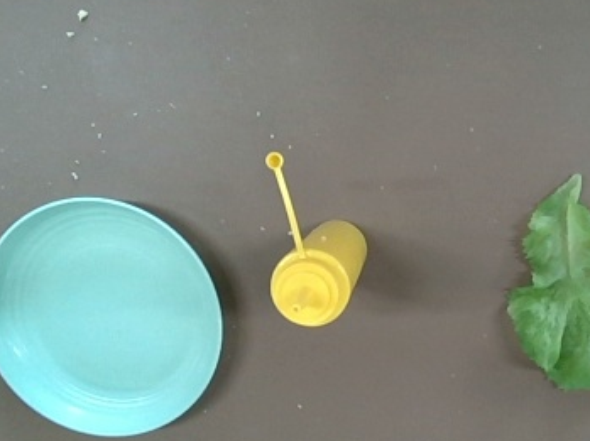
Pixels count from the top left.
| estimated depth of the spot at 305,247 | 39.3 cm |
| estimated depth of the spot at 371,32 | 50.4 cm |
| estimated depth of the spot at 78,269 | 56.3 cm |
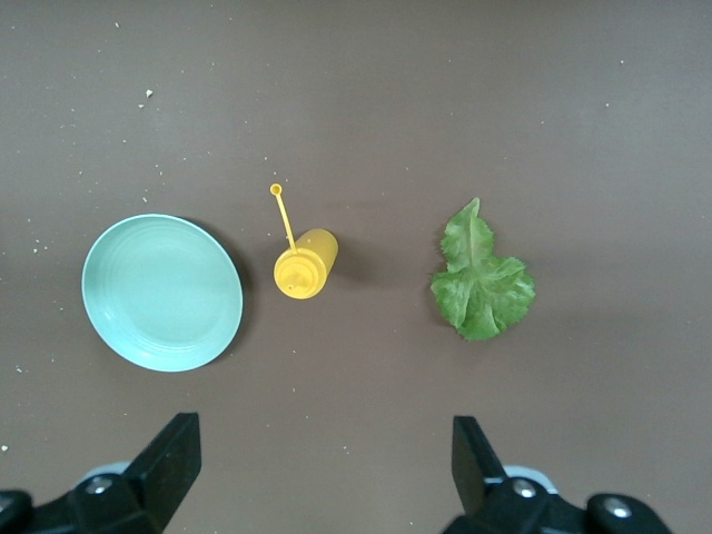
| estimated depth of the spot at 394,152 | 50.0 cm |
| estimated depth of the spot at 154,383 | 57.4 cm |
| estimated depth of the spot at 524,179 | 50.1 cm |
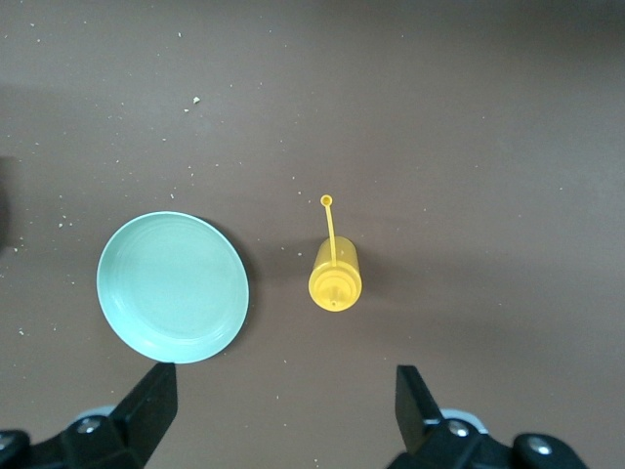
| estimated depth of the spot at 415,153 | 45.3 cm |
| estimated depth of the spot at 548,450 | 9.3 cm |
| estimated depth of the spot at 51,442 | 10.6 cm |
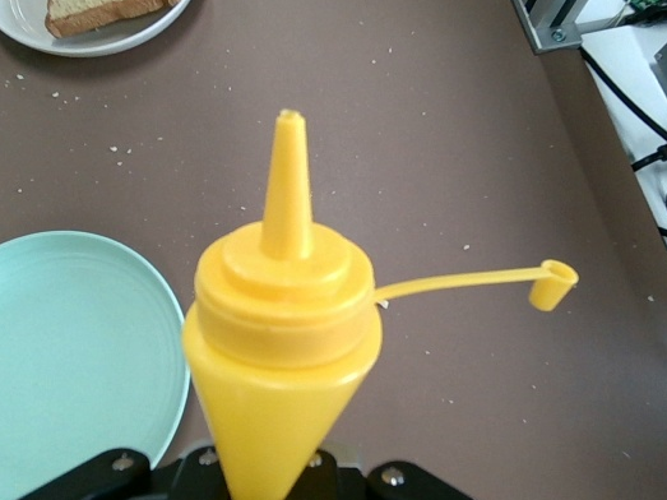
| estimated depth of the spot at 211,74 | 41.6 cm |
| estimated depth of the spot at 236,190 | 38.7 cm |
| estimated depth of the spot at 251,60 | 42.1 cm |
